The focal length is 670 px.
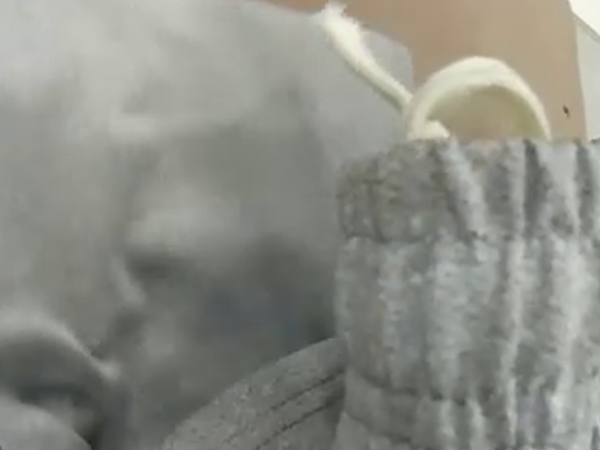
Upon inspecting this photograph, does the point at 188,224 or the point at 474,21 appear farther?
the point at 474,21

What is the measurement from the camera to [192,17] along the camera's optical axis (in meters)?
0.269

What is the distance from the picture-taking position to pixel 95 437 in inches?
8.78

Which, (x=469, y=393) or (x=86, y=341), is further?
(x=86, y=341)

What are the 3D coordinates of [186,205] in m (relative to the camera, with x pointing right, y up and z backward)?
(-0.045, 0.008, -0.265)

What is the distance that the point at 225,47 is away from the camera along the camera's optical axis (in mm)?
285

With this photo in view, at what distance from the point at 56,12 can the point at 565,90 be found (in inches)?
22.88

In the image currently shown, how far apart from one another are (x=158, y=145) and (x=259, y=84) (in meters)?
0.066

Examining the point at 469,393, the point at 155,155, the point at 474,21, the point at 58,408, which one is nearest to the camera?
the point at 469,393

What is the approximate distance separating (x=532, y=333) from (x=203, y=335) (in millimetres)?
207

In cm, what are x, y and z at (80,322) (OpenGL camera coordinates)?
(-7.7, -3.2, -22.4)

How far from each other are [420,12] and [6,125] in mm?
297

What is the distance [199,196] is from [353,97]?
12.3 cm

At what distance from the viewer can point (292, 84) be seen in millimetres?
319

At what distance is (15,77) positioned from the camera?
0.681 feet

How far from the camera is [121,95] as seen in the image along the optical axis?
9.52 inches

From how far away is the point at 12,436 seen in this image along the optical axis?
19.3 cm

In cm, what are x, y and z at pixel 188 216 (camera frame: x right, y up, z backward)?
(-4.5, 0.4, -26.6)

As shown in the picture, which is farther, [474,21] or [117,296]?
[474,21]

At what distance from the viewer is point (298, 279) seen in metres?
0.314

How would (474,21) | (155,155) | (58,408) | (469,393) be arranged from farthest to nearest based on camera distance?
(474,21) > (155,155) > (58,408) > (469,393)

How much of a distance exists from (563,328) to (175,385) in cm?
20.3

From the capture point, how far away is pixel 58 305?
0.218 m
